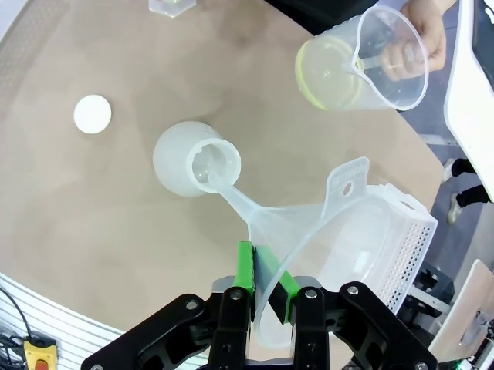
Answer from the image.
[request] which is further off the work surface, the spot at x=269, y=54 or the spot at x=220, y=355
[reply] spot at x=220, y=355
